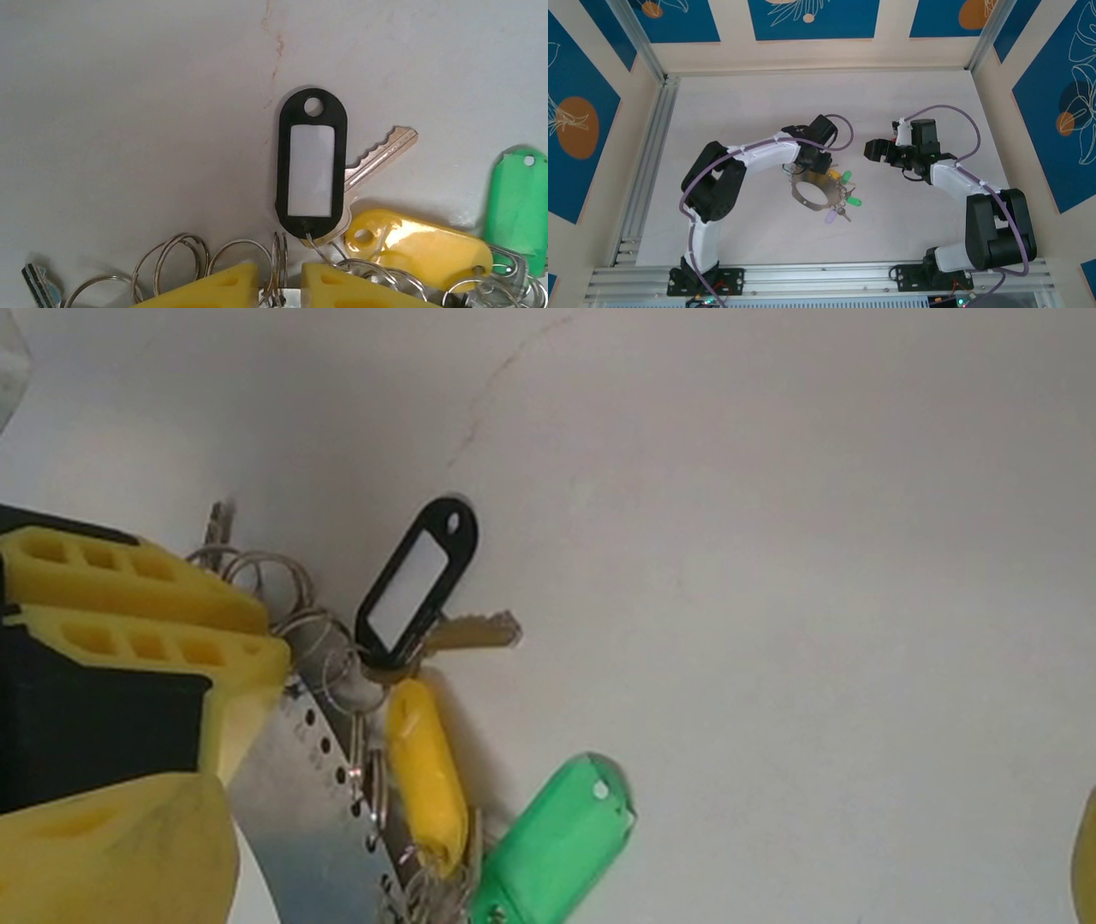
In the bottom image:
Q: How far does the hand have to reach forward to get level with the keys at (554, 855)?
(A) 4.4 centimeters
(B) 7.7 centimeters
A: B
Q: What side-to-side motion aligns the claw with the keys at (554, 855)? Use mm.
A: Left by 20 millimeters.
